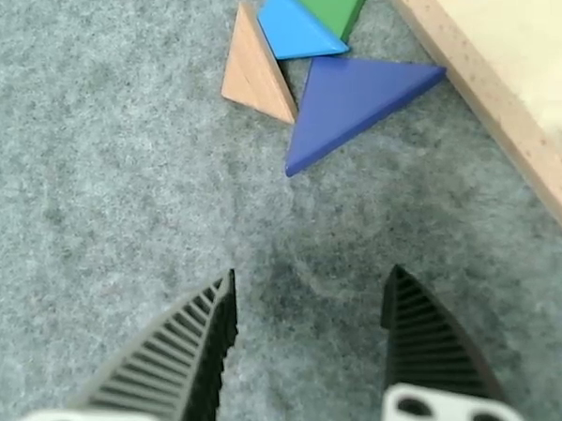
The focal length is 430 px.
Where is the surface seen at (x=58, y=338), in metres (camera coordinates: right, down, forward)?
(-0.078, 0.045, 0.148)

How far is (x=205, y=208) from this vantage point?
0.146 metres

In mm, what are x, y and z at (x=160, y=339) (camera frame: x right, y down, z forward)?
(-28, 30, 98)

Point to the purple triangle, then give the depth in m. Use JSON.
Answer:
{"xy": [353, 97], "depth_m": 0.140}

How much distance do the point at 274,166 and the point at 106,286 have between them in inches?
2.85

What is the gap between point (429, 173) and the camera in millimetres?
133

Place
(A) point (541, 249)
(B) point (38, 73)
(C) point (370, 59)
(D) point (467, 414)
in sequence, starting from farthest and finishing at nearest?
(B) point (38, 73), (C) point (370, 59), (A) point (541, 249), (D) point (467, 414)

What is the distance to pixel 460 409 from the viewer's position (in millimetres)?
70

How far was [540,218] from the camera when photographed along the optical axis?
123 mm

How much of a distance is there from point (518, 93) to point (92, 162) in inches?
5.81

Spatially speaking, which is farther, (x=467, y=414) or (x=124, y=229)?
(x=124, y=229)

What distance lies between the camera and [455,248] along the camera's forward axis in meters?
0.126

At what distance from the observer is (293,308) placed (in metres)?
0.133

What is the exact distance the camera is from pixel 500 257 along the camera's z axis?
4.84 inches

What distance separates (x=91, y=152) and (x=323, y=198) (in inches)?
3.60

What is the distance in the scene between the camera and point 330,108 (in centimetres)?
14.1

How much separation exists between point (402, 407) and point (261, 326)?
66 millimetres

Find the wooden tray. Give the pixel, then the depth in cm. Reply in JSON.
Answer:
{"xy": [483, 93], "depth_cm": 12.8}

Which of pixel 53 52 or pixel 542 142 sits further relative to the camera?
pixel 53 52
